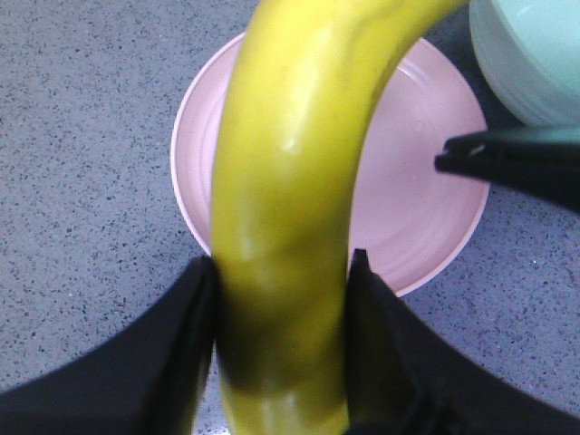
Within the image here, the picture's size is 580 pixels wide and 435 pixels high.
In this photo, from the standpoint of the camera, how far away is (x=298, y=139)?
0.102 meters

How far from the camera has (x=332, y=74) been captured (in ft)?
0.335

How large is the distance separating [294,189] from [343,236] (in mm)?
20

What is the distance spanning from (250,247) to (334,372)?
0.041m

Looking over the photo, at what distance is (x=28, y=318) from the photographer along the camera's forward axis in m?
0.277

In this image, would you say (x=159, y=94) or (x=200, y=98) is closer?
(x=200, y=98)

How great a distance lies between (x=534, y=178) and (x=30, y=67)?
1.129ft

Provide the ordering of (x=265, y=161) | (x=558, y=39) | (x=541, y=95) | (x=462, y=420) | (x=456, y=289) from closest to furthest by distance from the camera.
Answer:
(x=462, y=420)
(x=265, y=161)
(x=541, y=95)
(x=456, y=289)
(x=558, y=39)

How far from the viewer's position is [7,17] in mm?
340

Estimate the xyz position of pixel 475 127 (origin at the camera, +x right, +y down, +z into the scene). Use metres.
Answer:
(0.117, -0.044, 0.283)

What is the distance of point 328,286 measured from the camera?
0.366 ft

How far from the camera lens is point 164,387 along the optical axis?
0.234ft

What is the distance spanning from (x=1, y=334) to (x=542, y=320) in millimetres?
329

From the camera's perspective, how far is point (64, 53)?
330 millimetres

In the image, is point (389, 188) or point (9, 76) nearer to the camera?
point (389, 188)

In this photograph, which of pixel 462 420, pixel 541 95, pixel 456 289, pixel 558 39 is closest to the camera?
pixel 462 420

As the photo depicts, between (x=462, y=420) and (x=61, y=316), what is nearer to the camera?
(x=462, y=420)

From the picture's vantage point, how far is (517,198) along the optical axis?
291mm

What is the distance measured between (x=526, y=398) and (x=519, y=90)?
0.681 ft

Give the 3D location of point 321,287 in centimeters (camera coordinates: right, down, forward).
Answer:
(0.8, 2.2, 11.0)

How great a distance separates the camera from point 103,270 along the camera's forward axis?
0.284 meters

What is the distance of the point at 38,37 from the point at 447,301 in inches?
13.53

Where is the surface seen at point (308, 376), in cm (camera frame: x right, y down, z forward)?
(0.4, 4.5, 11.2)
